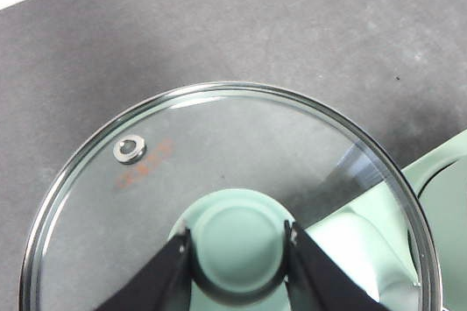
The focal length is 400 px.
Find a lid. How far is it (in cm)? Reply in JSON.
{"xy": [120, 165], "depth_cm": 16.4}
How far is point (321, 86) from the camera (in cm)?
42.9
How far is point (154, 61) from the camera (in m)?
0.427
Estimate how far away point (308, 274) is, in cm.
9.0
